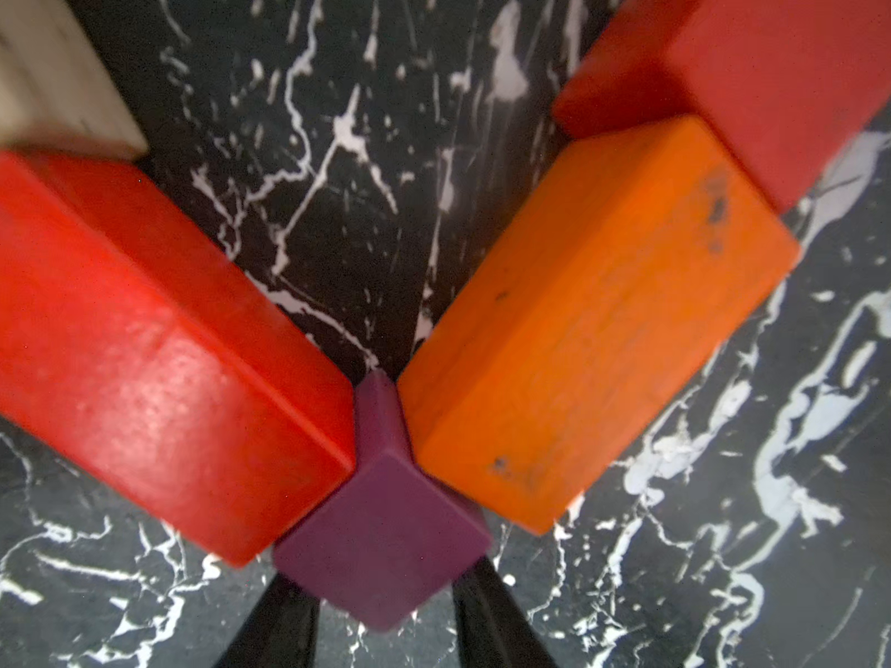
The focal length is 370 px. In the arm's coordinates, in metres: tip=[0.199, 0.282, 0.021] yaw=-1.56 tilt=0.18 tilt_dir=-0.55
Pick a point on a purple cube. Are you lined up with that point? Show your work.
Purple cube: at (383, 538)
Spot straight below the gripper: (406, 525)
Offset right in the image ≈ -0.009 m
Offset up in the image ≈ 0.027 m (measured parallel to the ground, though from here the point appears below the landing spot)
Image right, in the arm's axes = (cos(yaw), sin(yaw)) = (cos(-1.56), sin(-1.56)) = (0.011, -1.000)
Image up, in the arm's axes = (-sin(yaw), cos(yaw)) = (1.000, 0.011)
Move = offset right × image right + offset up × image up = -0.009 × (0.011, -1.000) + 0.027 × (1.000, 0.011) = (0.027, 0.009) m
Target = tip + move = (0.199, 0.282) + (0.027, 0.009) = (0.226, 0.291) m
Distance to move = √(0.027² + 0.009²) = 0.028 m
Lined up (within 0.02 m)? 0.028 ≥ 0.02, so no
